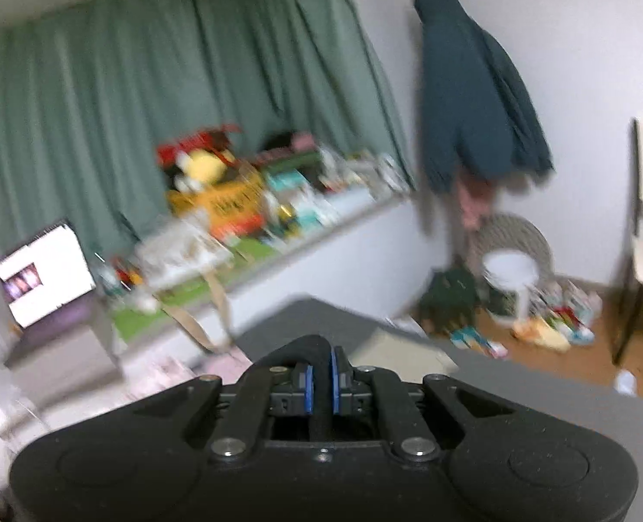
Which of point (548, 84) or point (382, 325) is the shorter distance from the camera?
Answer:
Point (382, 325)
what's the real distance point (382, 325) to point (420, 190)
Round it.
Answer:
87 centimeters
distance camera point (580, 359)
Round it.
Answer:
91 centimeters
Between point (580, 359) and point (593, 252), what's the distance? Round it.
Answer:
55 centimeters
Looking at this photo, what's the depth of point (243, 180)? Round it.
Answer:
113 centimeters
